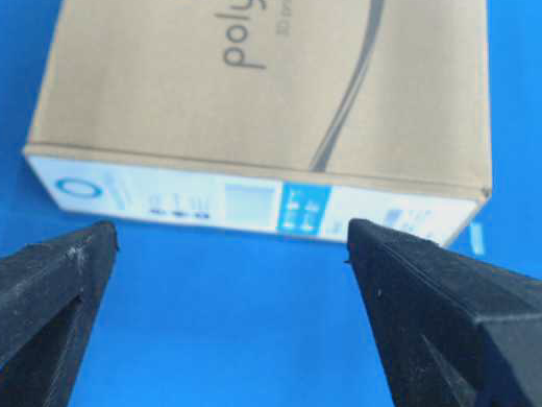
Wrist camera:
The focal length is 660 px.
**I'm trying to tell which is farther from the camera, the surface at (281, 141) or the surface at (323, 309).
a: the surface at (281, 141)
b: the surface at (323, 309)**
b

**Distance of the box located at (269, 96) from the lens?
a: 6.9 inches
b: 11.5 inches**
b

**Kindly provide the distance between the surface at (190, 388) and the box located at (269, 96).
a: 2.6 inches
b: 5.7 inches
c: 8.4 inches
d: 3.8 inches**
b

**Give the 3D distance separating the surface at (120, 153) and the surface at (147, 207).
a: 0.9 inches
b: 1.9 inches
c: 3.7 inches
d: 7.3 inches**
b

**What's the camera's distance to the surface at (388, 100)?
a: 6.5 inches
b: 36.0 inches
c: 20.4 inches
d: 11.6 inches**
d

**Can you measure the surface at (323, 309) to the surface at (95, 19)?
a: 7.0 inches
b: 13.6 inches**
a

